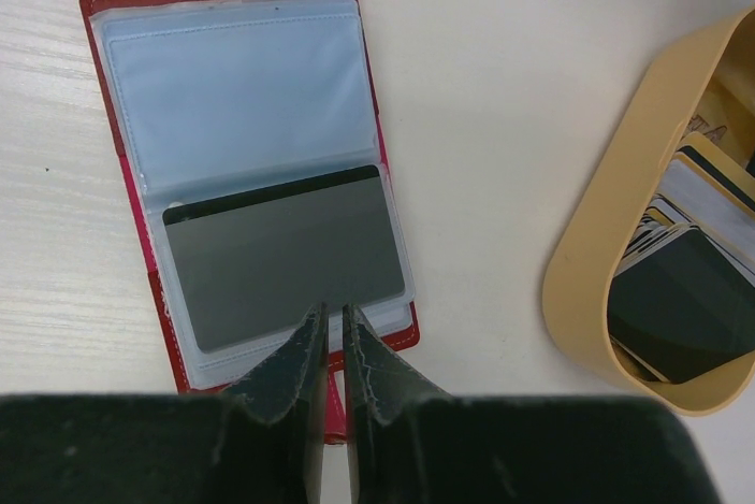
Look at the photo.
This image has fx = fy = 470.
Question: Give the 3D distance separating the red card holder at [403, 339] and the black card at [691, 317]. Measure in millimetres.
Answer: 127

